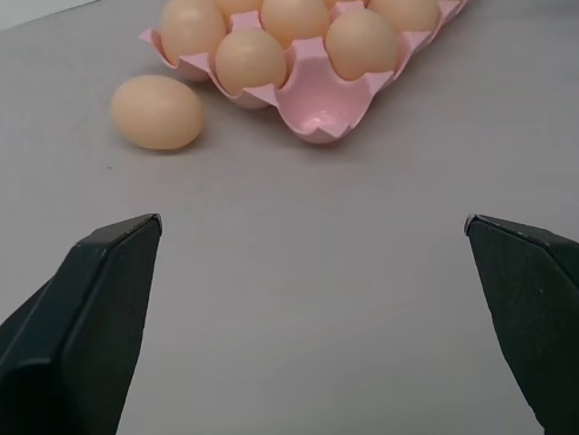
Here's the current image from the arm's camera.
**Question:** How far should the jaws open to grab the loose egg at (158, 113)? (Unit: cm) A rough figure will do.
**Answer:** Just about 5 cm.

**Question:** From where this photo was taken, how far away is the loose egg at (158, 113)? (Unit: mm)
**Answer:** I'd estimate 226 mm.

